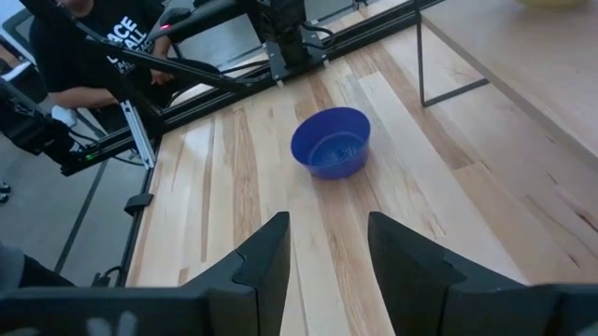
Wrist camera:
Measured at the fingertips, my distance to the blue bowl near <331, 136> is 39.1cm.
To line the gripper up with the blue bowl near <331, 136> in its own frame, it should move 3.9cm to the right and 6.7cm down.
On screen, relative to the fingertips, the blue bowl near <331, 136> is higher.
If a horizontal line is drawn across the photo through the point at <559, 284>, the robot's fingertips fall above it.
